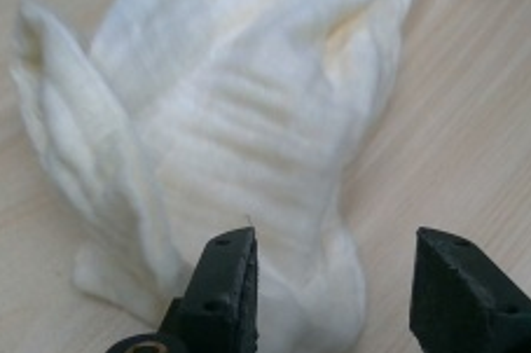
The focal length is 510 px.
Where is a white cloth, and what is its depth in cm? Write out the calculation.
Pixel: (197, 122)
Endpoints: (17, 87), (337, 178)
Span in pixels = sqrt((337 - 17)**2 + (178 - 87)**2) = 333 px
True span ~ 9.8 cm
Distance = focal length * true span / span in pixels = 510 * 9.8 / 333 = 15.0 cm
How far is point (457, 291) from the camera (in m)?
0.083
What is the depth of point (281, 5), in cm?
16.9
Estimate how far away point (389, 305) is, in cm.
14.2
